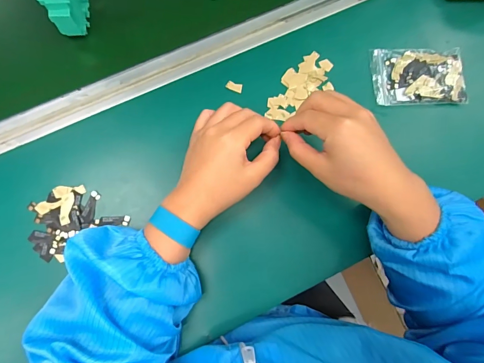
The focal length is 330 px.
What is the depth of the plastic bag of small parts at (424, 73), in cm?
42.4
